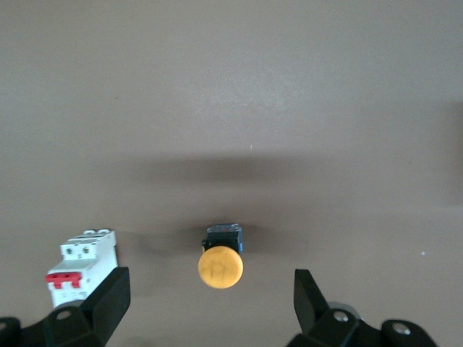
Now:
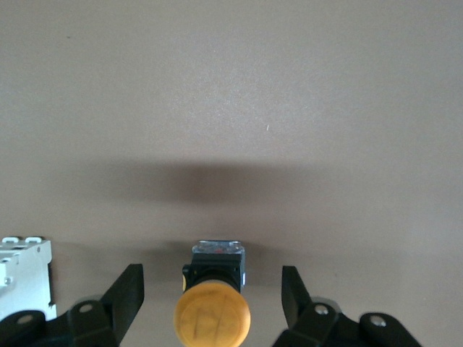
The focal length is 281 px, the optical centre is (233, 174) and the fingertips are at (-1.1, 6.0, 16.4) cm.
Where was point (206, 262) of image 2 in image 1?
[216, 237]
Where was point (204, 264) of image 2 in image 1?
[215, 239]
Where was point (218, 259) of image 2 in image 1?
[224, 235]
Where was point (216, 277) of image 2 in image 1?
[222, 244]
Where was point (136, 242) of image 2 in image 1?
[171, 228]
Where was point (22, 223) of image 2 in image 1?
[95, 219]
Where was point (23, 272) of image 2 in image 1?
[102, 251]
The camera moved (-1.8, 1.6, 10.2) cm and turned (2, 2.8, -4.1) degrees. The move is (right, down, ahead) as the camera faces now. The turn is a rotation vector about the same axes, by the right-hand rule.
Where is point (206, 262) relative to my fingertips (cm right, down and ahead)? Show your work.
Same point in image 1: (216, 237)
Lens distortion: small
Corrected for the turn = (216, 237) rotated by (-2, -2.8, 4.1) degrees = (197, 246)
Parallax in y = 246 − 262 = -16 px
Pixels from centre = 246 − 174 = 72 px
Depth = (focal length × move down − pixels from centre × move ahead) / parallax = (281 × 1.6 − 72 × 10.2) / (-16) = (449.6 − 734.4) / (-16) = -284.8 / (-16) = 17.8 cm
Right of the camera = (x − centre x) × depth / focal length = (206 − 233) × 17.8 / 281 = -1.7 cm
Down from the camera = (y − centre y) × depth / focal length = (262 − 174) × 17.8 / 281 = 5.6 cm
From the fingertips = (right, down, depth) − fingertips = (-1.7, 5.6, 17.8) − (-1.1, 6.0, 16.4) = (-0.6, -0.4, 1.4) cm
Between the fingers? maybe
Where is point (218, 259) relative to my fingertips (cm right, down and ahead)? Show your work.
Same point in image 1: (224, 235)
Lens distortion: small
Corrected for the turn = (224, 235) rotated by (-2, -2.8, 4.1) degrees = (205, 244)
Parallax in y = 244 − 259 = -15 px
Pixels from centre = 244 − 174 = 70 px
Depth = (focal length × move down − pixels from centre × move ahead) / parallax = (281 × 1.6 − 70 × 10.2) / (-15) = (449.6 − 714) / (-15) = -264.4 / (-15) = 17.6 cm
Right of the camera = (x − centre x) × depth / focal length = (218 − 233) × 17.6 / 281 = -0.9 cm
Down from the camera = (y − centre y) × depth / focal length = (259 − 174) × 17.6 / 281 = 5.3 cm
From the fingertips = (right, down, depth) − fingertips = (-0.9, 5.3, 17.6) − (-1.1, 6.0, 16.4) = (0.2, -0.7, 1.2) cm
Between the fingers? maybe
